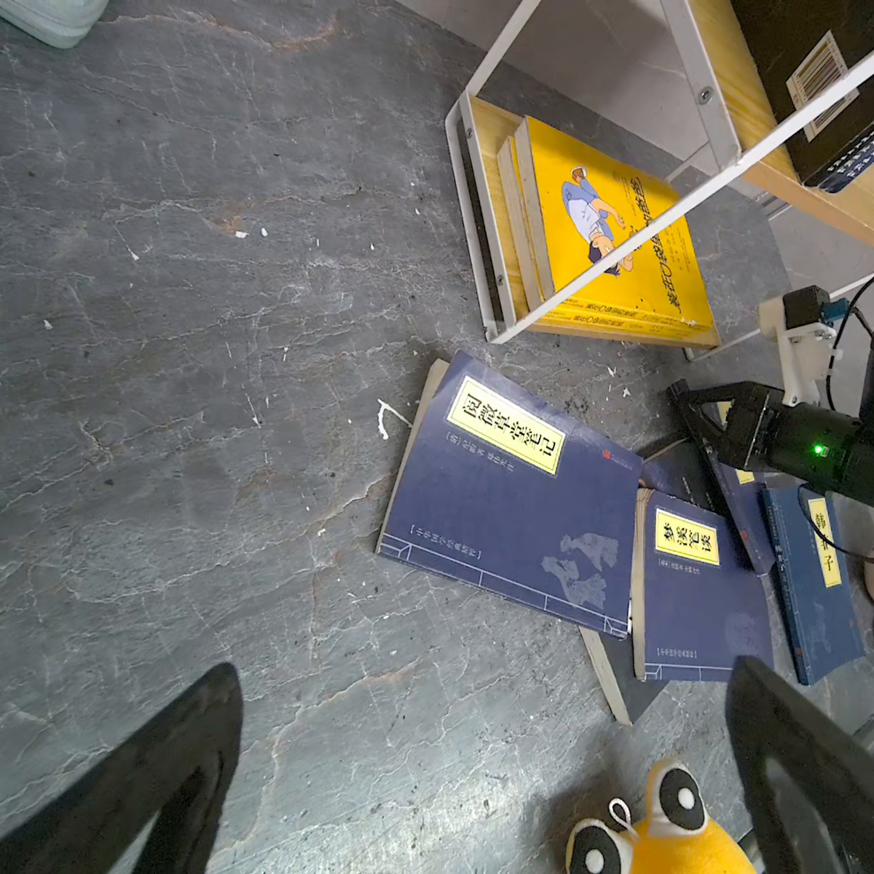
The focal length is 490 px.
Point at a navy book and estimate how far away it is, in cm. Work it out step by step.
Pixel: (510, 514)
Opposite edges: (496, 593), (560, 412)
Apparent size = √((560 − 496)² + (593 − 412)²) = 192 px
True size ≈ 12.9 cm
Distance = focal length × true size ÷ apparent size = 490 × 12.9 ÷ 192 = 32.9 cm
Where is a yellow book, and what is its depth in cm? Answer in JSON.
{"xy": [587, 198], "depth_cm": 41.3}
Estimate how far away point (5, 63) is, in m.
0.257
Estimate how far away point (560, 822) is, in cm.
30.7
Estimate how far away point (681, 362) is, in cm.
55.1
